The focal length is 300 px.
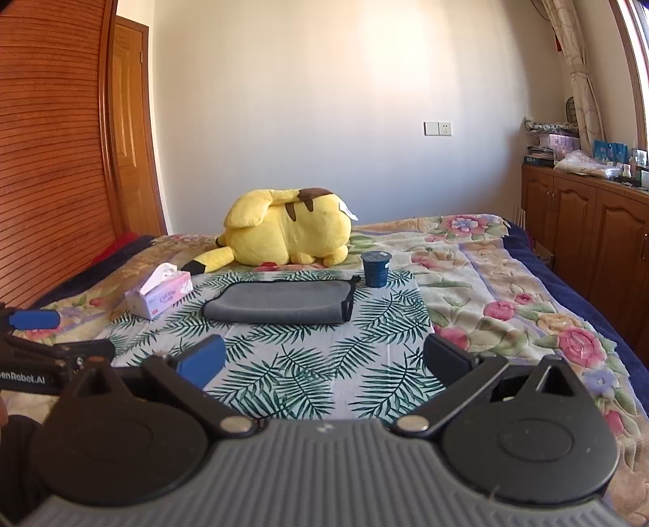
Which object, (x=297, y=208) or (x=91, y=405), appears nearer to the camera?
(x=91, y=405)

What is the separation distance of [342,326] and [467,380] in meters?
0.461

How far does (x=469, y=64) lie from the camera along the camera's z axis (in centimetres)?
139.3

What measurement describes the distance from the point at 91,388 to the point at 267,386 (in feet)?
1.139

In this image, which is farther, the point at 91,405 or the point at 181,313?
the point at 181,313

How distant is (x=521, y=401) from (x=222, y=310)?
22.35 inches

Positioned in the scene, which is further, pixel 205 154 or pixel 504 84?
pixel 205 154

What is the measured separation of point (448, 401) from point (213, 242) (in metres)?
1.186

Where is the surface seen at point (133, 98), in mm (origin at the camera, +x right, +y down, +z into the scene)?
(-1348, -1168, 1518)

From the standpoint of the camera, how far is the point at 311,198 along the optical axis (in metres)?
0.865

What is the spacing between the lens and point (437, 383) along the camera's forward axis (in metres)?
0.370

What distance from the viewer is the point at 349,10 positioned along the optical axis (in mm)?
1365

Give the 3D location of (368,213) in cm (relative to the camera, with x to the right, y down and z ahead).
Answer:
(26.3, -33.9, 186.4)

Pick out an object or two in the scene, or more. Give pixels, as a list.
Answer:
- wooden headboard [48,162]

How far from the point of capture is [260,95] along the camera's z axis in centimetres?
165.9

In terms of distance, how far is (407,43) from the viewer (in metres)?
1.412

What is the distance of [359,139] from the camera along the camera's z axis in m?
1.699

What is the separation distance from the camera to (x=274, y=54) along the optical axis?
60.64 inches
